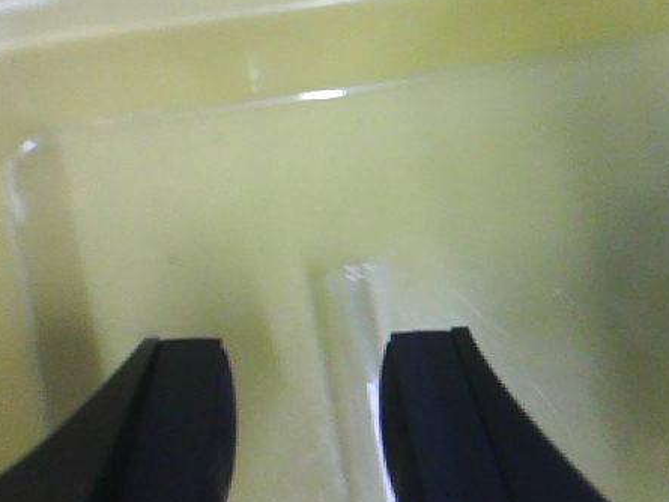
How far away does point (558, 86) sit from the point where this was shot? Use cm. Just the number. 21.0
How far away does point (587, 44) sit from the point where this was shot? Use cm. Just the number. 21.0
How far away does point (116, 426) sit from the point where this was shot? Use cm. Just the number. 8.5
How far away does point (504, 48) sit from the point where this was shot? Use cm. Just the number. 20.0
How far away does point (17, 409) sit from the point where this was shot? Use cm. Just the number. 15.8
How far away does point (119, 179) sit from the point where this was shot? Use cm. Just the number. 17.9
